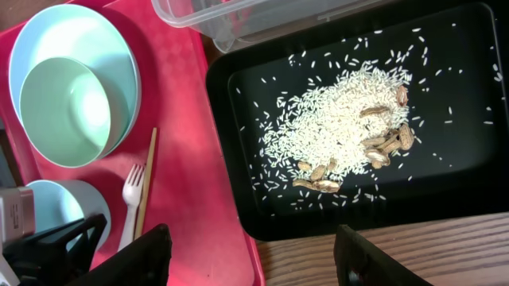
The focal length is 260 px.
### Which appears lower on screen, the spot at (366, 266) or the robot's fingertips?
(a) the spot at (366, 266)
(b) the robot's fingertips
(a)

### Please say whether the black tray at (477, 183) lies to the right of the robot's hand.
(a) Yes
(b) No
(a)

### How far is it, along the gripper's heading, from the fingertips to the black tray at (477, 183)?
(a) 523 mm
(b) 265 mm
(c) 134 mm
(c)

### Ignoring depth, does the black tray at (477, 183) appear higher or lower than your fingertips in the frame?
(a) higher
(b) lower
(a)

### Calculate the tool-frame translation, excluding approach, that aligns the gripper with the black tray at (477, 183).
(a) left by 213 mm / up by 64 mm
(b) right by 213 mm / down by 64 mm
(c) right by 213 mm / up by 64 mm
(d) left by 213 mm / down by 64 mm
(b)

